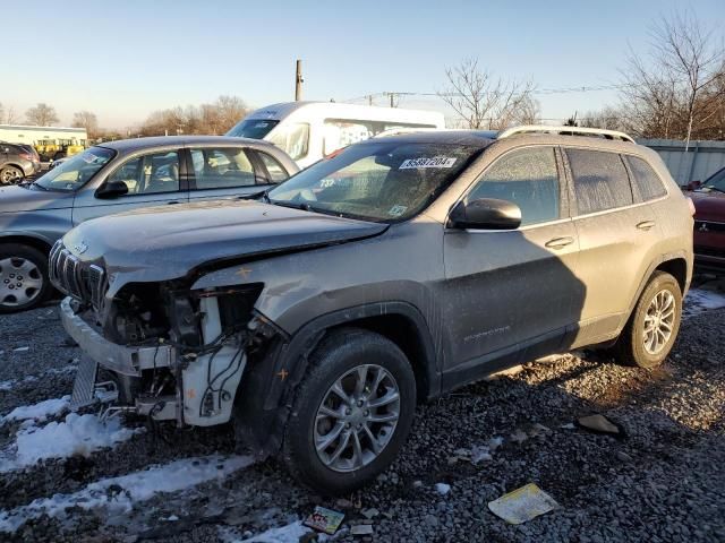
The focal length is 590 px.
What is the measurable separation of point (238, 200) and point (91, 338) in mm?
1555

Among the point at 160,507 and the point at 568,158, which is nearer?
the point at 160,507

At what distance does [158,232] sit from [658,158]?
4.05m

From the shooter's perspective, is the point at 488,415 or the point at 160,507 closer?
the point at 160,507

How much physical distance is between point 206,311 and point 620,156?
11.2ft

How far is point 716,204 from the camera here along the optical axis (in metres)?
7.48

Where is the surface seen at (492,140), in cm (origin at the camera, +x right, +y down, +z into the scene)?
(81, -82, 365)

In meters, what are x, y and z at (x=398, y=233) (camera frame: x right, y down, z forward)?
(0.19, -0.20, 3.08)

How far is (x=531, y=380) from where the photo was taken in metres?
4.51

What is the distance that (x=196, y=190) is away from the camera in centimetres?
670

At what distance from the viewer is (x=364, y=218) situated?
3.30 m

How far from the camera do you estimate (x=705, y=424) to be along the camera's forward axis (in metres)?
3.91

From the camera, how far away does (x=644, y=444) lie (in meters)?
3.63

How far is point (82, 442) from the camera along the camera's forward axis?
3.33 metres

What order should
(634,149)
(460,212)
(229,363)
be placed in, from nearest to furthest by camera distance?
(229,363) → (460,212) → (634,149)

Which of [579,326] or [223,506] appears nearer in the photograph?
[223,506]

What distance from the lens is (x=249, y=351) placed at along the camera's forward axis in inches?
108

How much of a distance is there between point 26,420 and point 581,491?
3.26 metres

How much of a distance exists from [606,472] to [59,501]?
2878 mm

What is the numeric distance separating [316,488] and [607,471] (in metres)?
1.67

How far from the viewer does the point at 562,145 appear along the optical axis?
4.04 m

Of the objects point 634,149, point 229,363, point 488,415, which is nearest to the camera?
point 229,363

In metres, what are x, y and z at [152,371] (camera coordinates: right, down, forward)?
(-0.99, 0.47, 2.76)
